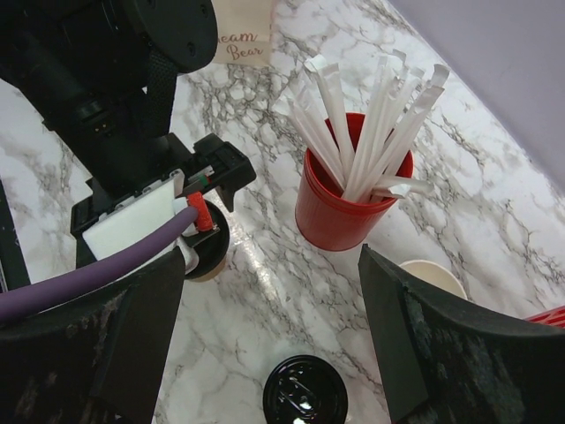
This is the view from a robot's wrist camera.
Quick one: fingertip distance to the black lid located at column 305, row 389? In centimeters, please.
Approx. 28.6 cm
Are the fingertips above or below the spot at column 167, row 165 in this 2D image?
Below
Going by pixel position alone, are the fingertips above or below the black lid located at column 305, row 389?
Above
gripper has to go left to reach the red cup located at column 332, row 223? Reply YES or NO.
NO
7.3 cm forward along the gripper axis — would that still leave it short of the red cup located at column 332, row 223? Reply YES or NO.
YES
